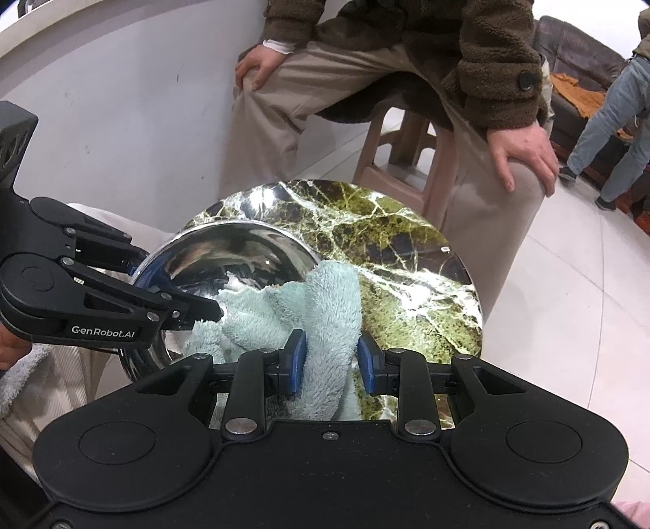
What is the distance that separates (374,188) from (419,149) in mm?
350

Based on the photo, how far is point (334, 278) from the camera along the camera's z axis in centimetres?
13.6

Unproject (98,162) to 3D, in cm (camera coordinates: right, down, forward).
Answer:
(-48.0, -21.1, 46.9)

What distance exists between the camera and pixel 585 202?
1.149 metres

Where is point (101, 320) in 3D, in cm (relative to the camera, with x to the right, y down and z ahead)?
(-10.1, 2.4, 10.5)

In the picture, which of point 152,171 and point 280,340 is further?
point 152,171

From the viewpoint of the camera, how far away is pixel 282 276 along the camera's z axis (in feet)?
0.672

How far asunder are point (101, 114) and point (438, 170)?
0.795 m

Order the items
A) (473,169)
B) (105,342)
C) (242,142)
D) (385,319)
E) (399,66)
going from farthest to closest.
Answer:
(242,142) > (399,66) > (473,169) > (385,319) > (105,342)

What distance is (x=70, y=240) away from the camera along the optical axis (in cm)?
12.5

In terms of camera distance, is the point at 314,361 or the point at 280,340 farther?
the point at 280,340

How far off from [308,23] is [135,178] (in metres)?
0.506

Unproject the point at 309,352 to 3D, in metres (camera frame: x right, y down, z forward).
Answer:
(-0.009, 0.035, 0.118)

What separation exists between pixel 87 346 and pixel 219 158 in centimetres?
74.9

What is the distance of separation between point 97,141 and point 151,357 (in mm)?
559

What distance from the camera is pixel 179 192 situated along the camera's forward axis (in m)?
0.704

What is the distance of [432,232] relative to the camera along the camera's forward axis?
0.285 meters

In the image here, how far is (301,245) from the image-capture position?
193 mm

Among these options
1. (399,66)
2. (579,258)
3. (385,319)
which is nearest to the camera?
(385,319)

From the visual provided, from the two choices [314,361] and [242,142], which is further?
[242,142]

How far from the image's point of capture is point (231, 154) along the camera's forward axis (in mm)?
713

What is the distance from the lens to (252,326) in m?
0.151

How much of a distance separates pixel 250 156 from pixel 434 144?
708 millimetres
